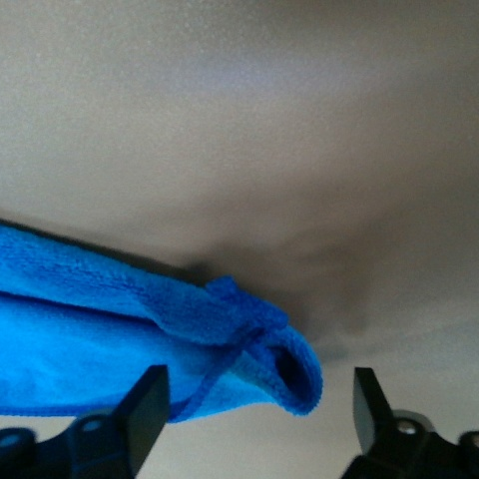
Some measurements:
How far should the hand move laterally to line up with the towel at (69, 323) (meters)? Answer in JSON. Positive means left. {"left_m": 0.083}
